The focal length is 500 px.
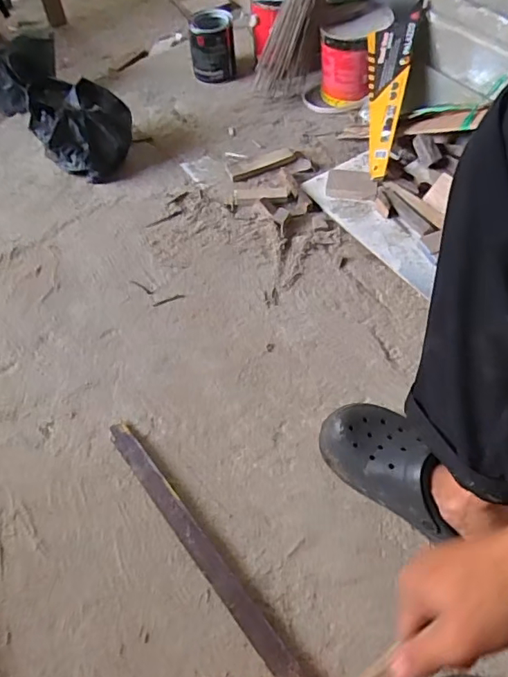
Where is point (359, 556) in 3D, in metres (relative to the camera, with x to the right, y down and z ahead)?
(0.133, 0.274, 0.633)

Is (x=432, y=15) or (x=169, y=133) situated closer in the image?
(x=432, y=15)

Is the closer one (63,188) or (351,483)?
(351,483)

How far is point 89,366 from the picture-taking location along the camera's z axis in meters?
0.823

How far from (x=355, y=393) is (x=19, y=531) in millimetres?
508

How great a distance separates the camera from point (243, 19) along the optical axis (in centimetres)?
140.9

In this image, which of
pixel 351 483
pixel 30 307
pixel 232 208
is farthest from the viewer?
pixel 232 208

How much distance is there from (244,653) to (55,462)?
1.197ft

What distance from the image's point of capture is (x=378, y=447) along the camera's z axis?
638mm

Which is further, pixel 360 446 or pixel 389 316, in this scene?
pixel 389 316

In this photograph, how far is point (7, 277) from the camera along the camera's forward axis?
3.055 ft

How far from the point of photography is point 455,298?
0.489 metres

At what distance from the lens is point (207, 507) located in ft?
2.232

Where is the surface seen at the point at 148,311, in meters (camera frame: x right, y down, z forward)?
(-0.181, -0.046, 0.862)

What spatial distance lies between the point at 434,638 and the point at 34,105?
42.78 inches

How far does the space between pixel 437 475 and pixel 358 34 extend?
0.933m

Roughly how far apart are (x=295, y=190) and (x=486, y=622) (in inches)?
32.92

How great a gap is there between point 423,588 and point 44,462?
579 millimetres

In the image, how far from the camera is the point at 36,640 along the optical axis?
610 mm

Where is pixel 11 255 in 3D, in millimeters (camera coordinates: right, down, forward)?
(-467, -161, 969)

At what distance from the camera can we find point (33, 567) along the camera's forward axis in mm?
654

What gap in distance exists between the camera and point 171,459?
722 mm

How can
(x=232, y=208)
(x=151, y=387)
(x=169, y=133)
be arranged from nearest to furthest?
1. (x=151, y=387)
2. (x=232, y=208)
3. (x=169, y=133)
